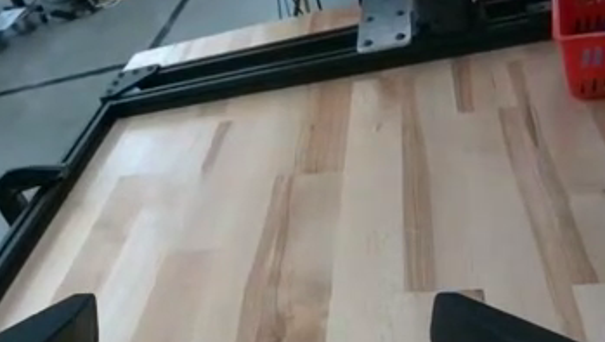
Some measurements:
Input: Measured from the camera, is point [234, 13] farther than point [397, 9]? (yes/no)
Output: Yes
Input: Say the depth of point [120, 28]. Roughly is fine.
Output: Depth: 356 cm.
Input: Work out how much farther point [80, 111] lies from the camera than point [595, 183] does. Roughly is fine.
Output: It's 239 cm deeper.
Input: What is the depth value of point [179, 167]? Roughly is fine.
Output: Somewhere near 51 cm.
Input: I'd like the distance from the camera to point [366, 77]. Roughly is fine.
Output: Approximately 56 cm.
